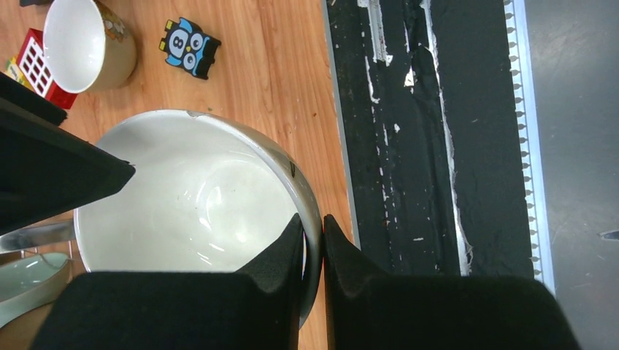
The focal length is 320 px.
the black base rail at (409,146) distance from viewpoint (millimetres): 286
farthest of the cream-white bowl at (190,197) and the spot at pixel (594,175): spot at pixel (594,175)
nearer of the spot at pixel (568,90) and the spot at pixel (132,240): spot at pixel (132,240)
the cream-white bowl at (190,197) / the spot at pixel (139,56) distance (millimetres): 328
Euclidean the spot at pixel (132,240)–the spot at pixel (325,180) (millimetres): 193
